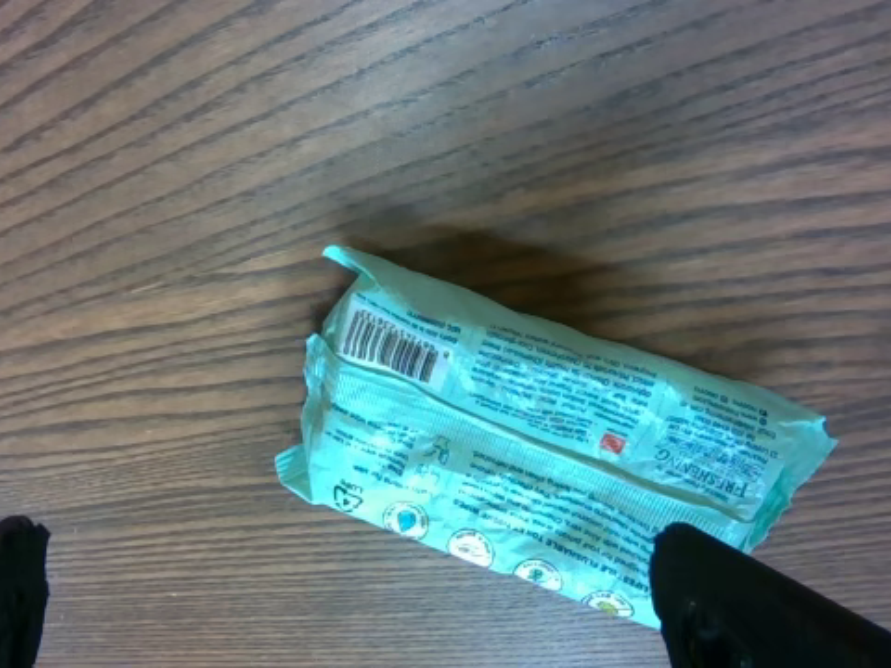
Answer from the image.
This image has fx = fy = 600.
Question: Would the teal printed packet make it through a 0.09 m-wide passage?
Answer: yes

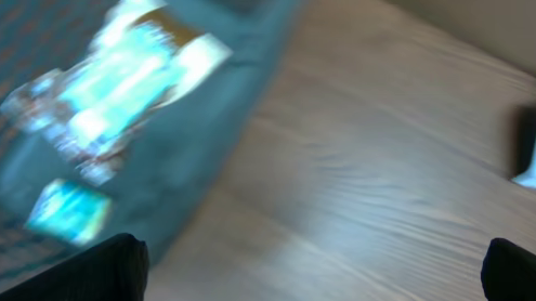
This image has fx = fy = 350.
Question: Would the green packet make it through a 0.05 m-wide passage?
Answer: no

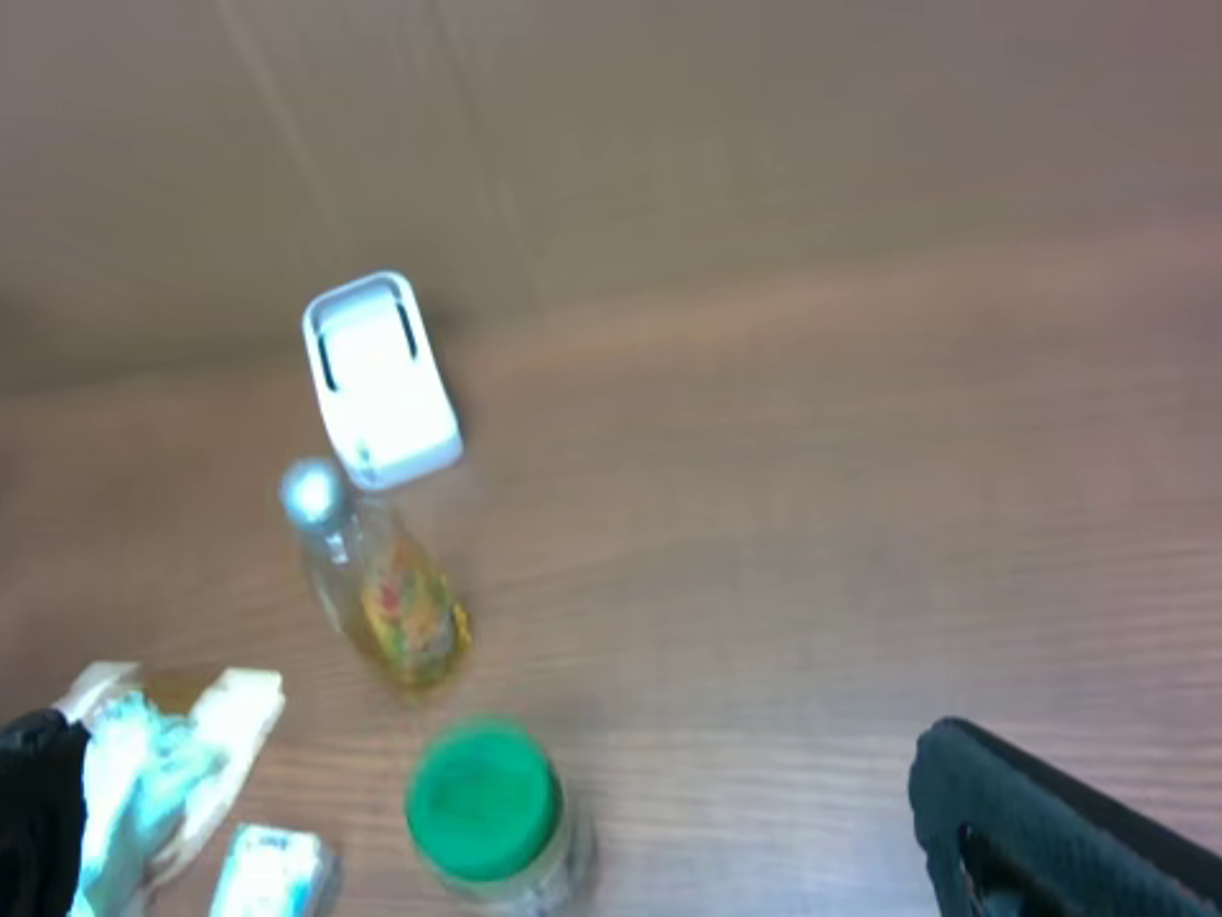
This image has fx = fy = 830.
Question: Would the bottle at (378,582) make it through a 0.03 m-wide passage?
Answer: no

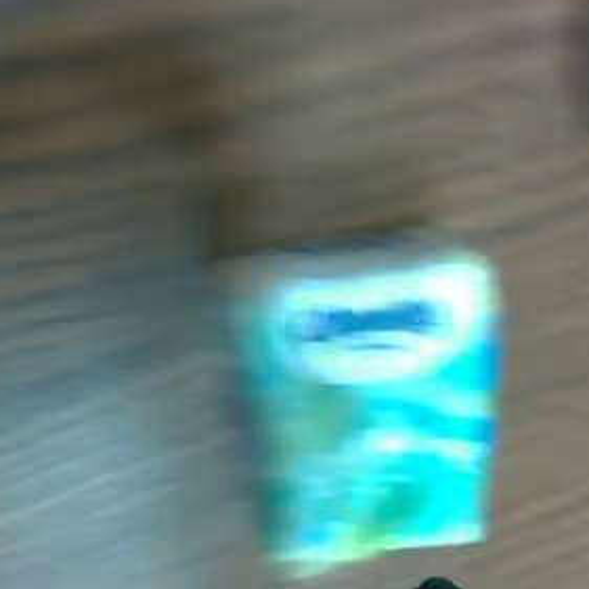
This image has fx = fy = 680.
Question: Would the small Kleenex tissue pack make it through a 0.1 m-wide passage?
Answer: yes

